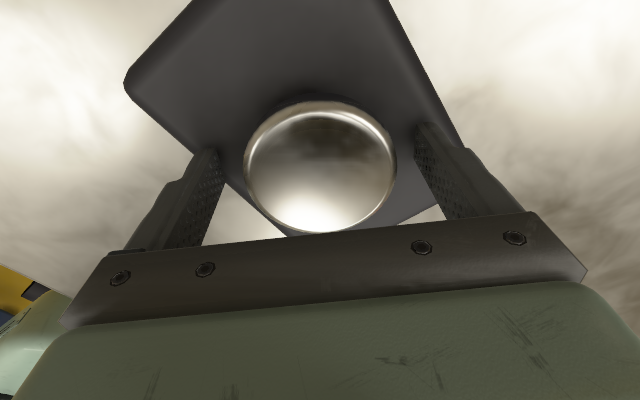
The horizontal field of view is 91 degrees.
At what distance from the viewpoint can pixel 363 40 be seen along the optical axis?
5.16 inches

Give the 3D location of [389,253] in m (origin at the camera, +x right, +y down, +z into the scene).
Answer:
(0.016, 0.012, 0.071)

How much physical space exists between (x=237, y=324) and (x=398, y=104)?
124mm

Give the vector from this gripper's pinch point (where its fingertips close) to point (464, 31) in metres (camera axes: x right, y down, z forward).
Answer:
(0.077, -0.063, 0.000)

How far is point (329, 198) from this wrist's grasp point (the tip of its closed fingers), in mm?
34

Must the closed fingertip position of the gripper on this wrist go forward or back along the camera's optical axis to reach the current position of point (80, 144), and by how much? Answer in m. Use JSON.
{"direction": "forward", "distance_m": 0.034}

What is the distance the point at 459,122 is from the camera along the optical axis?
19.3 cm

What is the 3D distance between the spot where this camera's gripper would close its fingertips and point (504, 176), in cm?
14.1

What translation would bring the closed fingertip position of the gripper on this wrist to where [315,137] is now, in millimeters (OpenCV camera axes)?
(0, 0, -42)

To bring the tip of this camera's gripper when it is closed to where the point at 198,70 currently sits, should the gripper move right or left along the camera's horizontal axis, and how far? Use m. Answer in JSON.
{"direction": "left", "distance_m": 0.051}

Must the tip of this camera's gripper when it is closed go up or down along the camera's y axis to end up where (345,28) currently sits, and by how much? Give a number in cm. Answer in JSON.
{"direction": "up", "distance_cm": 4.6}

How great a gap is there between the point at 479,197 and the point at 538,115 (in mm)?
131

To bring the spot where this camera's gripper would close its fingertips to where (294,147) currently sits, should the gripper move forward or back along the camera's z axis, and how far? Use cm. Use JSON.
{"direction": "back", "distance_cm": 3.9}

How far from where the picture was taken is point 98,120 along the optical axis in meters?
0.187

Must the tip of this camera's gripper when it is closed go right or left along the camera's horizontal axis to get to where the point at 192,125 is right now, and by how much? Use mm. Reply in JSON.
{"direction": "left", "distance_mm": 60}

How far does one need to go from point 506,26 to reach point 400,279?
164 millimetres

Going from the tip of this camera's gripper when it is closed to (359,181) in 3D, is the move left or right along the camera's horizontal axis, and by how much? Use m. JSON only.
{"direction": "right", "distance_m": 0.019}

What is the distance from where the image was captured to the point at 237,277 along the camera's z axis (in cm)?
7.1

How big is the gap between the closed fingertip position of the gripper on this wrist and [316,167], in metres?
0.036

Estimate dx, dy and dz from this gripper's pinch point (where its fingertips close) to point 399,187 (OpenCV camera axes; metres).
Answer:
(0.047, 0.017, 0.015)
